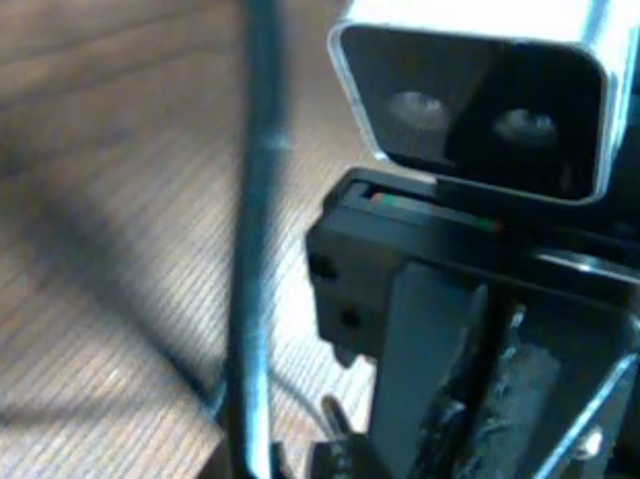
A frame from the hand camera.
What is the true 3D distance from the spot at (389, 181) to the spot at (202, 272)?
~109 mm

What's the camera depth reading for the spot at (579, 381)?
~118 mm

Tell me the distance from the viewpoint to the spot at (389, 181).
~162 mm

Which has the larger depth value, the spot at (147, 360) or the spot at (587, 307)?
the spot at (147, 360)

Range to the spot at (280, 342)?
~281 mm

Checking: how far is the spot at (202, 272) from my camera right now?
~249 mm

